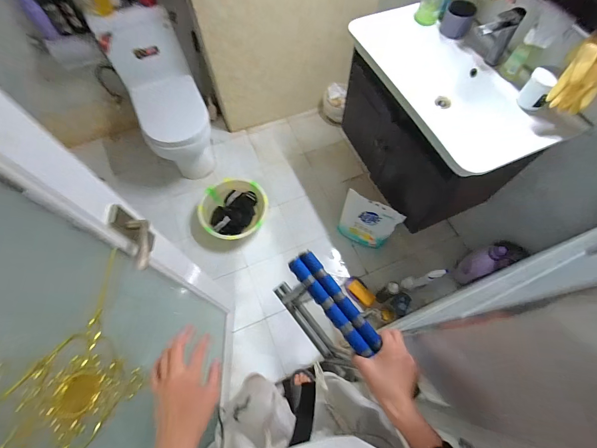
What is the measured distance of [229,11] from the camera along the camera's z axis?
1.344 meters

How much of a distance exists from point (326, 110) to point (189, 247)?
4.261 ft

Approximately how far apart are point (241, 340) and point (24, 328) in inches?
37.29

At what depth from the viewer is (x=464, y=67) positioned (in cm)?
105.6

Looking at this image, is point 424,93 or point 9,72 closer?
point 424,93

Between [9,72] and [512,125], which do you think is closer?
[512,125]

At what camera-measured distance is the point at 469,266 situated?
1.360m

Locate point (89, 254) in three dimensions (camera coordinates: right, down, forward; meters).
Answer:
(-0.497, 0.074, 0.700)

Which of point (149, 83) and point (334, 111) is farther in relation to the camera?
point (334, 111)

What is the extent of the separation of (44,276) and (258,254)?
1.022 meters

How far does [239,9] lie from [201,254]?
122.1cm

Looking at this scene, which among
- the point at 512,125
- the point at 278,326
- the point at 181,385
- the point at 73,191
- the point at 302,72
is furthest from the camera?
the point at 302,72

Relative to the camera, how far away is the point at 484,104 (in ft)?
3.321

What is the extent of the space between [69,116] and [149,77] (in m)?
0.643

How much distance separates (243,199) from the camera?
170.7cm

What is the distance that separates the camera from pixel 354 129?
1407mm

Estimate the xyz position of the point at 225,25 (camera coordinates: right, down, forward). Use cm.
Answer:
(-34.0, -93.8, 138.7)

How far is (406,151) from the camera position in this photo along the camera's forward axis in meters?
1.114

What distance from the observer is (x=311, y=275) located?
0.495m

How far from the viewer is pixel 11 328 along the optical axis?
594 mm

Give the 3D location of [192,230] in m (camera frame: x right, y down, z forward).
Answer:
(-0.601, 0.038, 1.655)

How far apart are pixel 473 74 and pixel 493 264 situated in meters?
0.802

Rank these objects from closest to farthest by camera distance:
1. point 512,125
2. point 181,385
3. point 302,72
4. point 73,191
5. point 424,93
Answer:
point 181,385 < point 73,191 < point 512,125 < point 424,93 < point 302,72
